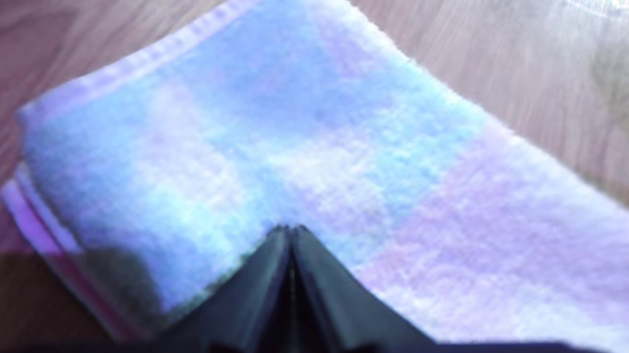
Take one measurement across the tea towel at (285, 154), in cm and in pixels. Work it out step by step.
Physical size ~ 17.0 cm
Edge pixels: (23, 139), (572, 172)
Apparent size = sqrt((572 - 23)**2 + (172 - 139)**2) = 550 px
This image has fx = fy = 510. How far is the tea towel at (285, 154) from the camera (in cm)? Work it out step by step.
Distance from the camera = focal length * physical size / apparent size = 510 * 17.0 / 550 = 15.8 cm
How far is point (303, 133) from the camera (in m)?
0.159
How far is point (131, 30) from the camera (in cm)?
17.3
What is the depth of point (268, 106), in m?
0.162
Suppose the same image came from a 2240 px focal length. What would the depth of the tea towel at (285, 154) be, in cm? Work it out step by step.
Distance from the camera = focal length * physical size / apparent size = 2240 * 17.0 / 550 = 69.2 cm
